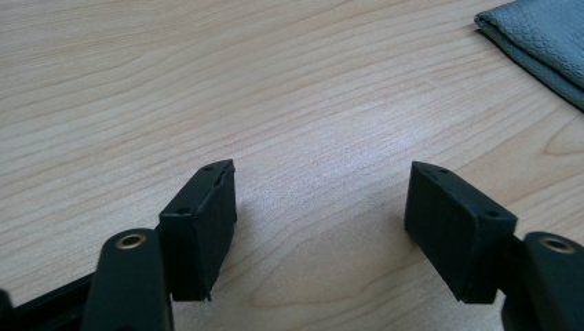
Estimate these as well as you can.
The camera's distance to the spot at (99, 131) comes out to 0.127m.
Looking at the spot at (471, 122) and the spot at (254, 265), the camera sits closer to the spot at (254, 265).
The distance between the lens and the spot at (266, 244) is 0.103m.
